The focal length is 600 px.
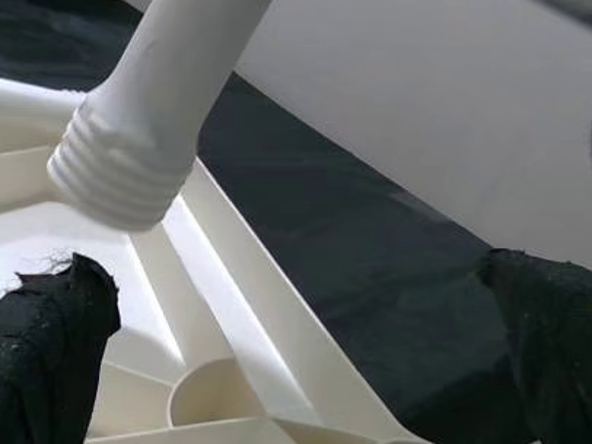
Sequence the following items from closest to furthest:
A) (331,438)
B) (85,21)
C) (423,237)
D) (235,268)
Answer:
1. (331,438)
2. (235,268)
3. (423,237)
4. (85,21)

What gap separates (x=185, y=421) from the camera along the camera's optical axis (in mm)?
242

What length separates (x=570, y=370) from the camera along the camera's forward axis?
0.269 ft

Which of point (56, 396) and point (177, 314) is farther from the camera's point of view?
point (177, 314)

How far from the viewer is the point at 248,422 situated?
0.232 m

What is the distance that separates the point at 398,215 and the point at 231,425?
0.407 metres

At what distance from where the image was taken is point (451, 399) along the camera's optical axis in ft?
1.218

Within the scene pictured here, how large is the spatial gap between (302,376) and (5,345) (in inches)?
9.03

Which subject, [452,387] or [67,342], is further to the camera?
[452,387]

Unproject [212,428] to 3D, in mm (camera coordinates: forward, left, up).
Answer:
(219, 32, -77)

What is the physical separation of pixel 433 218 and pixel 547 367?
0.548 m

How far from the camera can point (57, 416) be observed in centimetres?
7.4

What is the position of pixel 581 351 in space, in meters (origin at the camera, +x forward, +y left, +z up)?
(0.081, -0.038, -0.017)

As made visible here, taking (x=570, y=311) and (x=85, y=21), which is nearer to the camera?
(x=570, y=311)

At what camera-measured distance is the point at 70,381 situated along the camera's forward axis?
7.9 centimetres

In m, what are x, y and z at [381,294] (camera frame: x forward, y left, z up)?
(0.444, -0.062, -0.053)

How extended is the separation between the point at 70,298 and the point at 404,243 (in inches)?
18.84

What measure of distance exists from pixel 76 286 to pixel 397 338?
1.101 feet

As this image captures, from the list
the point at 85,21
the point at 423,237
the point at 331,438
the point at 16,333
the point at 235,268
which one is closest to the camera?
the point at 16,333

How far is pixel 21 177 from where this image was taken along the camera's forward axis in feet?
1.111

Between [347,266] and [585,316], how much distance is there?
38.4 cm

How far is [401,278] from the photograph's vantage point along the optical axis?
0.481m

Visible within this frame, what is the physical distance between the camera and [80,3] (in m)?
0.868
